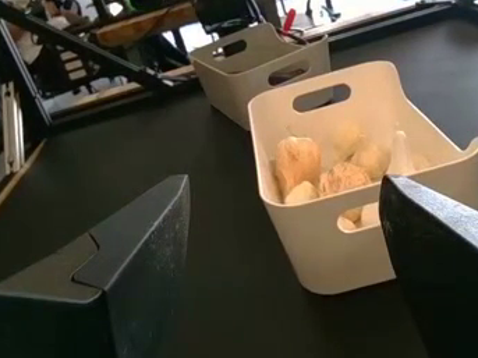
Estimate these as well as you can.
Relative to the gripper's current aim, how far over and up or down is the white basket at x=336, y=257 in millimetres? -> Right 41 mm / down 123 mm
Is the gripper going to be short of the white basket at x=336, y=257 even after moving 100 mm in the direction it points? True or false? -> True
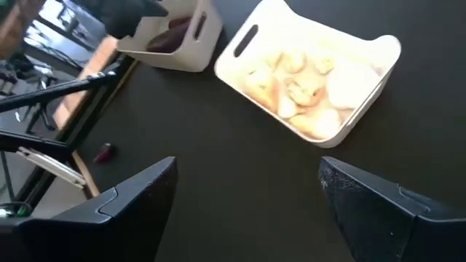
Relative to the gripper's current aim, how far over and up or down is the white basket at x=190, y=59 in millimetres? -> Left 90 mm / up 27 mm
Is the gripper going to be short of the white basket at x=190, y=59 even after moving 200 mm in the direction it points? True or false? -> True
